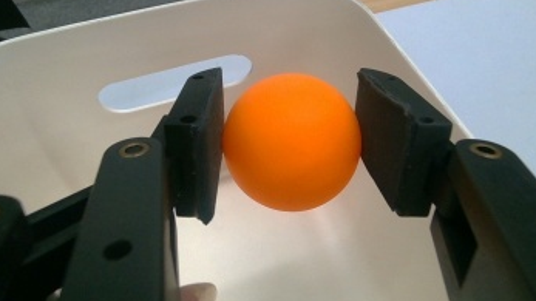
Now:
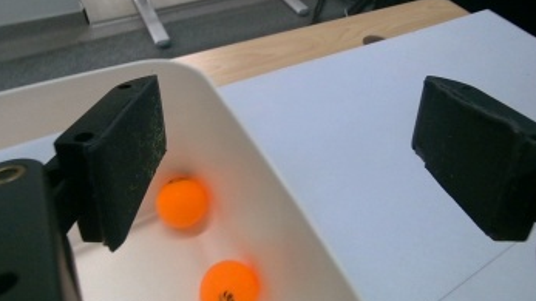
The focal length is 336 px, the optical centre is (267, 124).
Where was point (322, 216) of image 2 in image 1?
hidden
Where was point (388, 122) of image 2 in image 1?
out of view
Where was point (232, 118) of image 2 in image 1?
[406, 70]
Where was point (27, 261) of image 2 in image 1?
on the gripper
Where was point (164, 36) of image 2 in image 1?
out of view
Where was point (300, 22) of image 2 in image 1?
out of view
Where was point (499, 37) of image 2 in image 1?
out of view
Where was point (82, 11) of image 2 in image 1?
out of view
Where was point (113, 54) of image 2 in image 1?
out of view
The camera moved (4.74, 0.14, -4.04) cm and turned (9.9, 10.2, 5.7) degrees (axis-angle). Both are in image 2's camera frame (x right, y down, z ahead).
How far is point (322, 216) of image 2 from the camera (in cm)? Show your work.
Match in image 1: hidden, so can't triangulate
Depth by eye ≈ 30.2 cm
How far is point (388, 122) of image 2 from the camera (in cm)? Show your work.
Match in image 1: out of view, so can't triangulate
Depth by eye ≈ 39.2 cm
